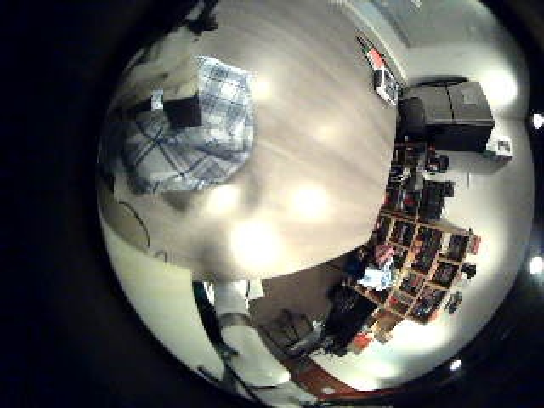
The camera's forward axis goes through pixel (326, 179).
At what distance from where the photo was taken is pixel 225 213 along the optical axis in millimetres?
197

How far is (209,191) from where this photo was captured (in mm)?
177

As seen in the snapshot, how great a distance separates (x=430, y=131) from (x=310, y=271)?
2455 millimetres

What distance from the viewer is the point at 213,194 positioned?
0.595ft

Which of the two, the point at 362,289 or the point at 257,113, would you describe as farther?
the point at 362,289

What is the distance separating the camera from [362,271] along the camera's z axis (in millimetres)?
1596

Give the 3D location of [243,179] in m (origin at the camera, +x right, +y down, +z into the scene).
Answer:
(-0.156, -0.001, 0.217)

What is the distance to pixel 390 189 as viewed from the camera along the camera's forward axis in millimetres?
2069

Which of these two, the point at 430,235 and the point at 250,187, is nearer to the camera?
the point at 250,187

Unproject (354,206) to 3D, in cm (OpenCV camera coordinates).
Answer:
(10.1, 9.6, 44.5)

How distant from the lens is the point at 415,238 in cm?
144.9

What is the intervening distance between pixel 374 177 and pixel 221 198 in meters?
0.52

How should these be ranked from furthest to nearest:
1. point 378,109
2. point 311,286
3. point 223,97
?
point 311,286 → point 378,109 → point 223,97

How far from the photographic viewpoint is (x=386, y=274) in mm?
1047

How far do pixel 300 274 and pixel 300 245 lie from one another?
134.3 cm

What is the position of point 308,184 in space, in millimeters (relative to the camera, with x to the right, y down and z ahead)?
(-43, 12, 313)

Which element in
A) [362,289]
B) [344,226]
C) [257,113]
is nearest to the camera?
[257,113]

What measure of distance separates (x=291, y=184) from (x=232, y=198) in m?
0.13

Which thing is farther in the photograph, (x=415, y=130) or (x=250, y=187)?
(x=415, y=130)

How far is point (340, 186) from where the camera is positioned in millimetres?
389

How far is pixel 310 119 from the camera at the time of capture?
0.30 metres

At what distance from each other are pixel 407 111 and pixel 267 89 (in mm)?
1570

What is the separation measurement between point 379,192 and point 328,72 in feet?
1.71
